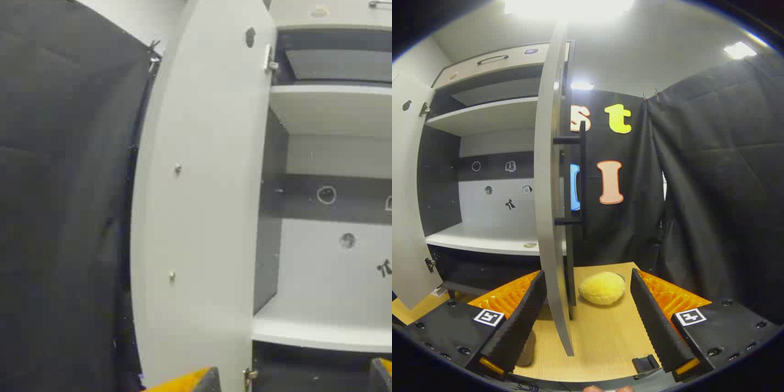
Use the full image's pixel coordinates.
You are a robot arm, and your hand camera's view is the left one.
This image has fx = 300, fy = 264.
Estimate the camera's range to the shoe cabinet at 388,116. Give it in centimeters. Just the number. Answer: 45.6
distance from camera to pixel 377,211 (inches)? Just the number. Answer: 21.2
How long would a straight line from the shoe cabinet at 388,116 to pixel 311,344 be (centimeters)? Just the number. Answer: 48.7
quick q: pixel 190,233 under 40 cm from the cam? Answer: yes
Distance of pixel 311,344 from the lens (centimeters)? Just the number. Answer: 34.1
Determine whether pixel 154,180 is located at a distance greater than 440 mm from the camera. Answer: no
